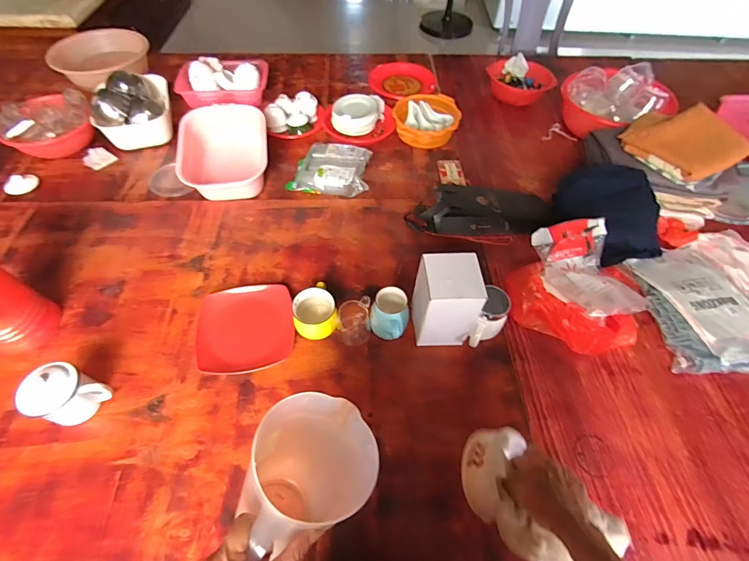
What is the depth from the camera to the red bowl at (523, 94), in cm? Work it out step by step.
Edges: (489, 78), (557, 82)
Physical size across the line of sight: about 25.7 cm
Apparent size = sqrt((557 - 489)^2 + (82 - 78)^2) = 68 px
Focal length: about 370 px
Depth = focal length * physical size / apparent size = 370 * 25.7 / 68 = 139.8 cm
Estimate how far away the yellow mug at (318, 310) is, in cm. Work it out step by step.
Edges: (319, 281), (319, 340)
Physical size across the line of sight: about 12.8 cm
Apparent size = 340 - 281 = 59 px
Depth = focal length * physical size / apparent size = 370 * 12.8 / 59 = 80.3 cm
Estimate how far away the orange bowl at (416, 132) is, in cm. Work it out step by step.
Edges: (393, 117), (461, 117)
Physical size across the line of sight: about 23.3 cm
Apparent size = 461 - 393 = 68 px
Depth = focal length * physical size / apparent size = 370 * 23.3 / 68 = 126.8 cm
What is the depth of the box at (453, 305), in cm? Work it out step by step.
Edges: (449, 253), (449, 346)
Physical size across the line of sight: about 19.0 cm
Apparent size = 346 - 253 = 93 px
Depth = focal length * physical size / apparent size = 370 * 19.0 / 93 = 75.6 cm
